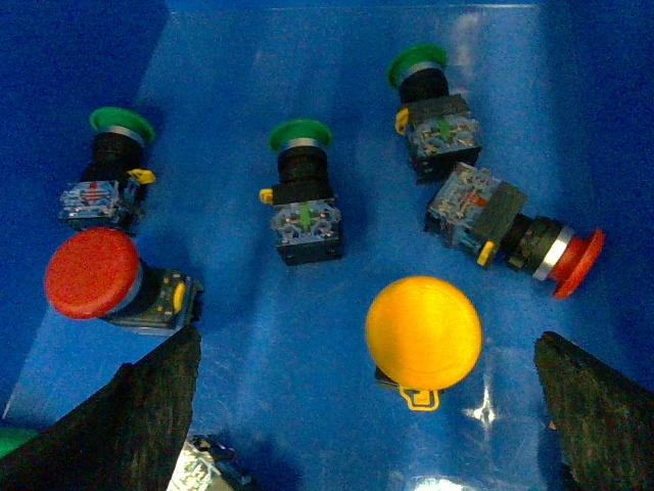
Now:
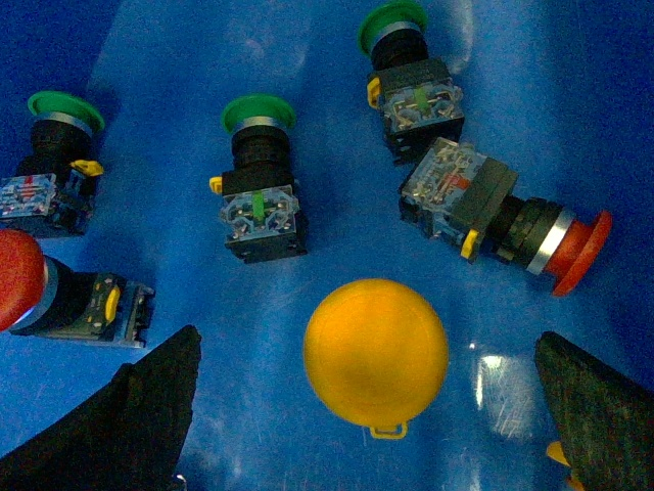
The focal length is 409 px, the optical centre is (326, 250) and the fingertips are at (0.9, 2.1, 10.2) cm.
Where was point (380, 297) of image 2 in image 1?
[427, 289]
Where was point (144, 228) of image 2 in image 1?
[192, 231]
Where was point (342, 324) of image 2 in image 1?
[399, 310]
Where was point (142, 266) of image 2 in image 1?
[192, 265]
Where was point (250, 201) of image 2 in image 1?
[298, 210]
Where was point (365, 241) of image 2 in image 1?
[393, 249]
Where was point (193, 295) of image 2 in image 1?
[239, 291]
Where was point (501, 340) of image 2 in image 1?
[510, 335]
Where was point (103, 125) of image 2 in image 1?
[153, 138]
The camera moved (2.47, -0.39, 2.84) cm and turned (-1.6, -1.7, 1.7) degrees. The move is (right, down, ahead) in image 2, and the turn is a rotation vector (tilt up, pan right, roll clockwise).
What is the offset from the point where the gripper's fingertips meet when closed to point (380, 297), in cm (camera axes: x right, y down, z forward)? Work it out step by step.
In image 1: (427, 289)
Lens distortion: small
Corrected for the turn = (427, 289) rotated by (1.6, 1.7, -1.7) degrees = (441, 275)
Shift in x = 441 - 380 = 61 px
Pixels from centre = 441 - 326 = 115 px
Depth = (focal length * move right - pixels from centre * move ahead) / shift = (409 * 2.47 - 115 * 2.84) / 61 = (1010.23 - 326.6) / 61 = 683.63 / 61 = 11.2 cm
Right of the camera = (x - centre x) * depth / focal length = (380 - 326) * 11.2 / 409 = 1.5 cm
Down from the camera = (y - centre y) * depth / focal length = (297 - 250) * 11.2 / 409 = 1.3 cm
Offset = (right, down, depth) - fingertips = (1.5, 1.3, 11.2) - (0.9, 2.1, 10.2) = (0.6, -0.8, 1.0) cm
Is that point where the fingertips would close? maybe
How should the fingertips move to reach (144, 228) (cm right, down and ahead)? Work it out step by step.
In image 1: (192, 231)
Lens distortion: small
Corrected for the turn = (192, 231) rotated by (1.6, 1.7, -1.7) degrees = (204, 224)
Shift in x = 204 - 144 = 60 px
Pixels from centre = 204 - 326 = -122 px
Depth = (focal length * move right - pixels from centre * move ahead) / shift = (409 * 2.47 - (-122) * 2.84) / 60 = (1010.23 - (-346.48)) / 60 = 1356.71 / 60 = 22.6 cm
Right of the camera = (x - centre x) * depth / focal length = (144 - 326) * 22.6 / 409 = -10.1 cm
Down from the camera = (y - centre y) * depth / focal length = (228 - 250) * 22.6 / 409 = -1.2 cm
Offset = (right, down, depth) - fingertips = (-10.1, -1.2, 22.6) - (0.9, 2.1, 10.2) = (-11.0, -3.3, 12.4) cm
Is that point where the fingertips would close? no
